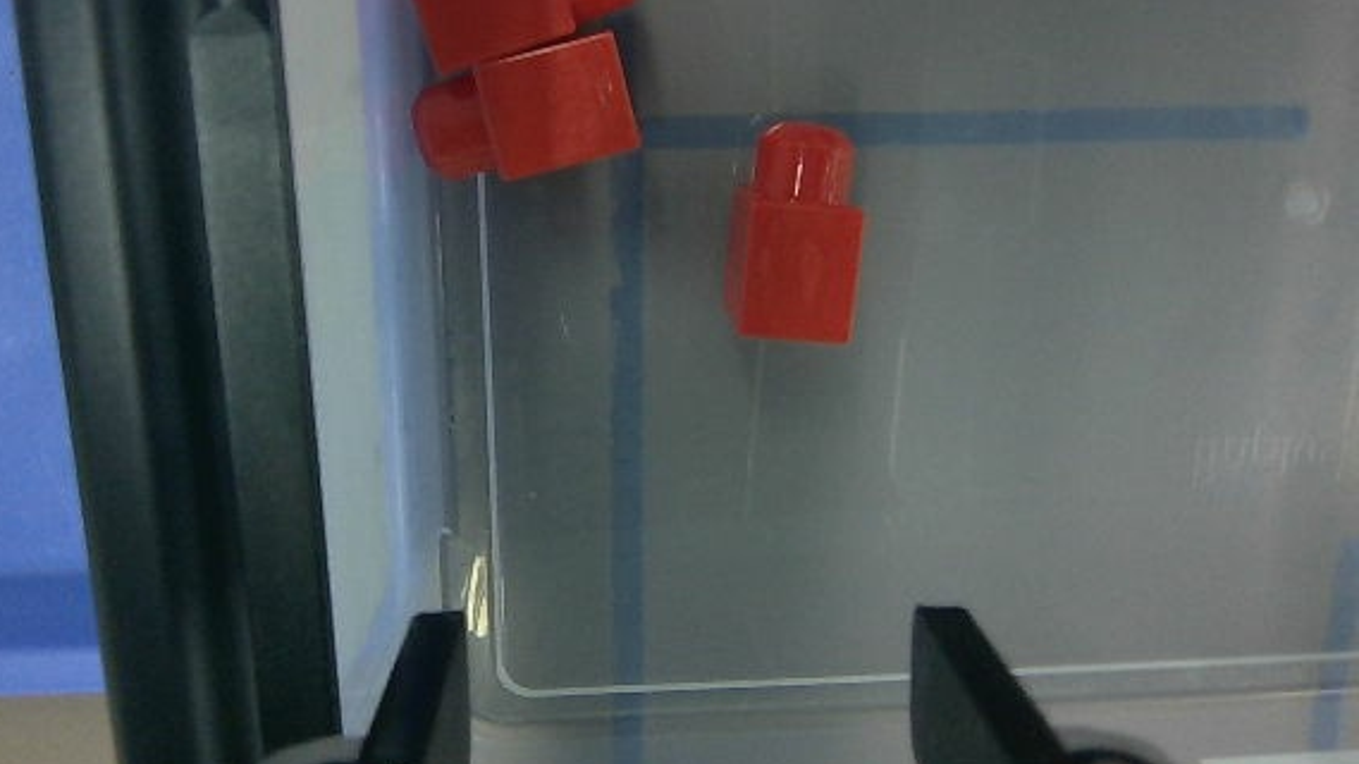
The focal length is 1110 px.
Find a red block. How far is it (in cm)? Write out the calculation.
Location: (794, 251)
Opposite edges: (785, 341), (809, 125)
Size in the image = √((809 - 785)² + (341 - 125)²) = 217 px
Physical size ≈ 5.9 cm
Depth = focal length · physical size / size in the image = 1110 · 5.9 / 217 = 30.2 cm
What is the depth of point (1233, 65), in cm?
32.6
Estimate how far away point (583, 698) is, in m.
0.362
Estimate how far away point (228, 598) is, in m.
0.162
